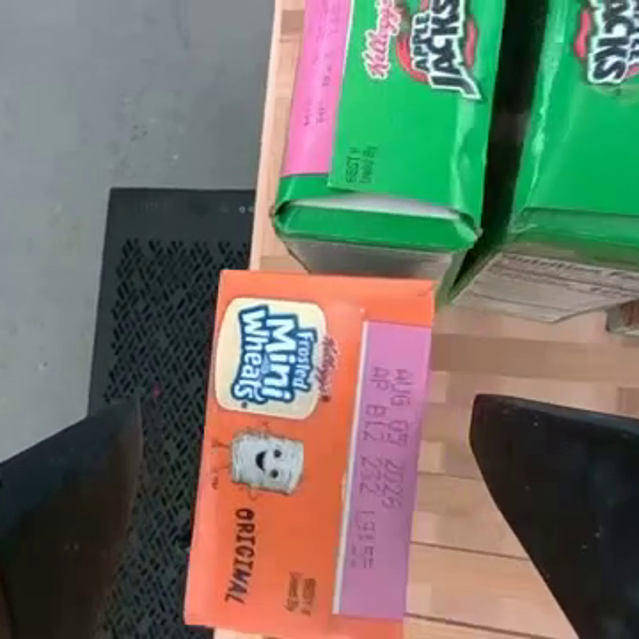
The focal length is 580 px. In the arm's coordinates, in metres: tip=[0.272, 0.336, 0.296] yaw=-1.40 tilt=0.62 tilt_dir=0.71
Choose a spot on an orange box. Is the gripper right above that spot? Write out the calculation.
Orange box: pixel (311, 471)
Spot straight below the gripper: (305, 425)
Offset right in the picture ≈ 0.002 m
Offset up in the picture ≈ -0.008 m
Picture right, in the arm's axes = (cos(yaw), sin(yaw)) = (cos(-1.40), sin(-1.40)) = (0.170, -0.985)
Picture up, in the arm's axes = (-sin(yaw), cos(yaw)) = (0.985, 0.170)
Move = offset right × picture right + offset up × picture up = 0.002 × (0.170, -0.985) + (-0.008) × (0.985, 0.170) = (-0.008, -0.003) m
New position = tip + move = (0.272, 0.336) + (-0.008, -0.003) = (0.264, 0.333) m
Distance to move = √((-0.008)² + (-0.003)²) = 0.009 m
Lined up (within 0.02 m)? 0.009 < 0.02, so yes
